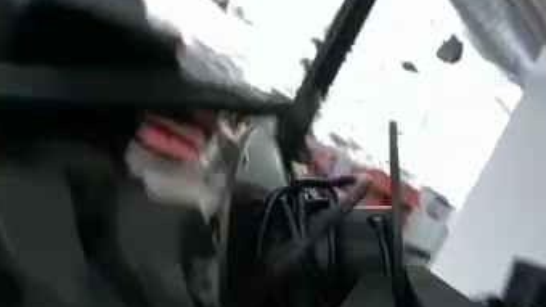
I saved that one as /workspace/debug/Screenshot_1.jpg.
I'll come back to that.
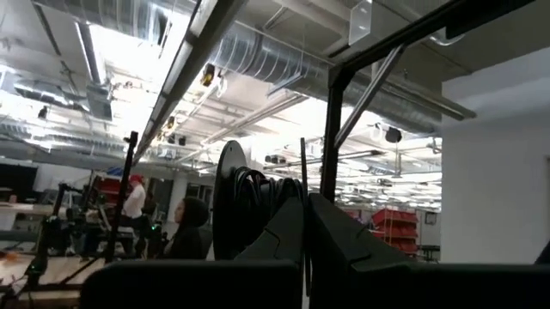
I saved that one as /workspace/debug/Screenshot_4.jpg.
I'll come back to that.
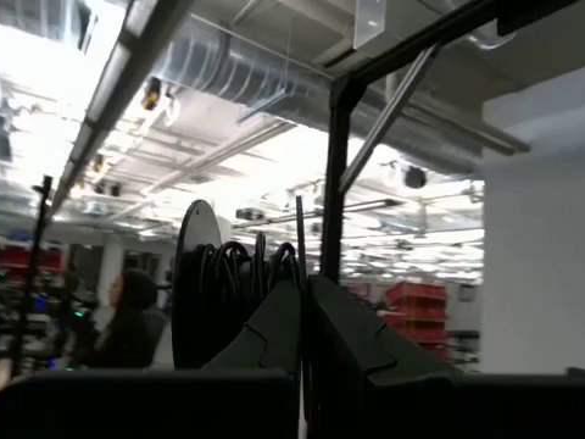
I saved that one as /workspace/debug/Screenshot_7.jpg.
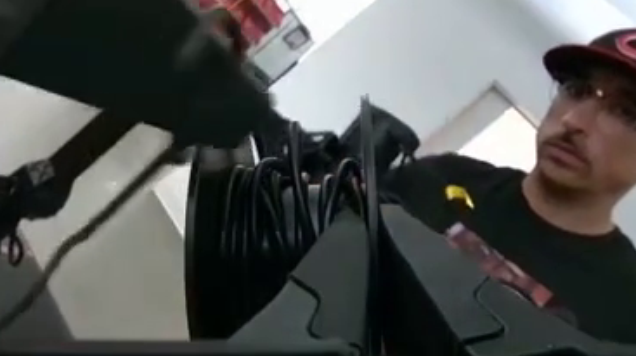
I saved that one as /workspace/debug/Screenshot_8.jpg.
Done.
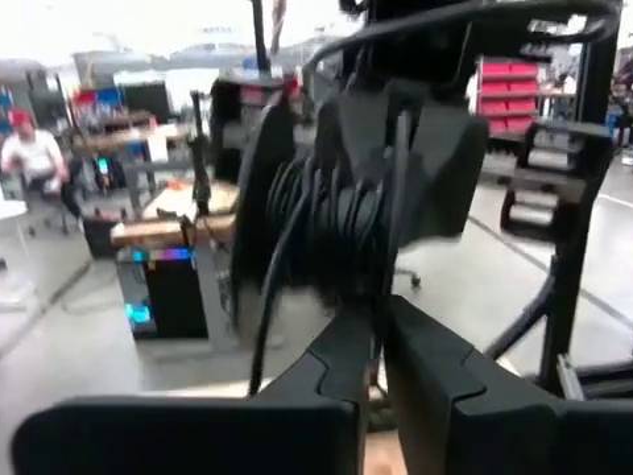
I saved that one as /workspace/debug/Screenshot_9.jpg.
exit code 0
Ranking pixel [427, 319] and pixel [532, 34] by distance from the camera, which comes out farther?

pixel [532, 34]

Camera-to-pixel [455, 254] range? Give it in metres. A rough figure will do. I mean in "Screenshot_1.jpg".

3.7

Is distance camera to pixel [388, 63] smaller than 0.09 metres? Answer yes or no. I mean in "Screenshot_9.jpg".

no

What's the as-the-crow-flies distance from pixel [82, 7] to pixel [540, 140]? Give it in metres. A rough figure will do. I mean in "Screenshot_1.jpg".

3.8

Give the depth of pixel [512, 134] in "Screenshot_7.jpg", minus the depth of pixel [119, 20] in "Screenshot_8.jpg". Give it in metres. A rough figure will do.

3.5

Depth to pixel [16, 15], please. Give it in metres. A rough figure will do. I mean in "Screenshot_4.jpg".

2.9

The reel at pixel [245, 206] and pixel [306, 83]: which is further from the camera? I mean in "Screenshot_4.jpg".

pixel [306, 83]

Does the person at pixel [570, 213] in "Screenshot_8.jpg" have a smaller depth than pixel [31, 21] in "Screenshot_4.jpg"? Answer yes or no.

yes

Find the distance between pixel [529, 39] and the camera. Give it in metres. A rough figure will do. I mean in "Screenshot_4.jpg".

2.7

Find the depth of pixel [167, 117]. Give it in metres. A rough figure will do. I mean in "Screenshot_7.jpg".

3.5

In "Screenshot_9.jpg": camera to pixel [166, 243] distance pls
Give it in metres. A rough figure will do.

2.0

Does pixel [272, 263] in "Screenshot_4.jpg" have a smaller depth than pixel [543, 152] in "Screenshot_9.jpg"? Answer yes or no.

yes

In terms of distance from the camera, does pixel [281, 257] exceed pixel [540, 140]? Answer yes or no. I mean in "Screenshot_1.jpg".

no

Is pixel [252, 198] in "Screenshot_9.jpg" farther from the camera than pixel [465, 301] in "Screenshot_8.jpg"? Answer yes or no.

yes

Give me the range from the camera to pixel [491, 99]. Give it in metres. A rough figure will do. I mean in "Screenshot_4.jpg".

3.2

